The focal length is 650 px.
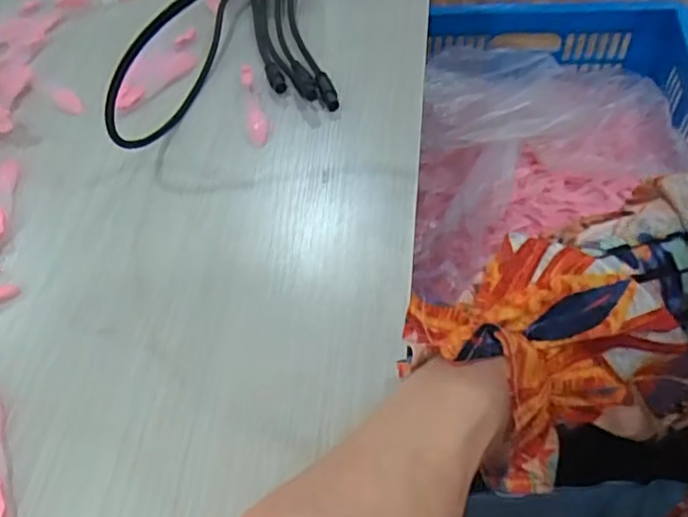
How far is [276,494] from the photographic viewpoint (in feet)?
0.778

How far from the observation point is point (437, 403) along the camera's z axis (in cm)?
25.6

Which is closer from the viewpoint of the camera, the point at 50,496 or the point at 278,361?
the point at 50,496

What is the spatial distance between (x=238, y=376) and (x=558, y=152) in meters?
0.808

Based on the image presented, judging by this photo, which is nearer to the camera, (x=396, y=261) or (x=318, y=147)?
(x=396, y=261)

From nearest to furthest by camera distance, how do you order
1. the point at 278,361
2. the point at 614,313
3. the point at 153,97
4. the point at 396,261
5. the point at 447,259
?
the point at 614,313, the point at 278,361, the point at 396,261, the point at 153,97, the point at 447,259

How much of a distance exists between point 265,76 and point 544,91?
2.327ft

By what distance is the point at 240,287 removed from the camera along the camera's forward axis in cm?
36.4

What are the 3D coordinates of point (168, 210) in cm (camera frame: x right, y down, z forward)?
(-11.1, -2.9, 40.2)

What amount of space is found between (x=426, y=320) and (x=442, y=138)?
0.727 meters

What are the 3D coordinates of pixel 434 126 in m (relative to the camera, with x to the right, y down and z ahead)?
(0.132, -0.194, 1.009)

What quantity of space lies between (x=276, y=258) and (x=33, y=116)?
23.2 cm

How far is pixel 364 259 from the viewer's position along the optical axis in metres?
0.375

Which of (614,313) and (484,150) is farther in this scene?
(484,150)

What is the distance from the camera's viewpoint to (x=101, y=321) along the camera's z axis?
1.146 feet

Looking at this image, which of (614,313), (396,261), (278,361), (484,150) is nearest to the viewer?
(614,313)

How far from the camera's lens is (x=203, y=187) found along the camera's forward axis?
1.363ft

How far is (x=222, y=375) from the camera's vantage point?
32.7 centimetres

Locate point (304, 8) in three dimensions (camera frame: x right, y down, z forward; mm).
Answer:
(-37, -216, 588)

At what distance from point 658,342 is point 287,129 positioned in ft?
0.867

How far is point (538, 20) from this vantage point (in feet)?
3.633

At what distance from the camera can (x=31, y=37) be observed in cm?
53.1

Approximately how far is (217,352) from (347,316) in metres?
0.072
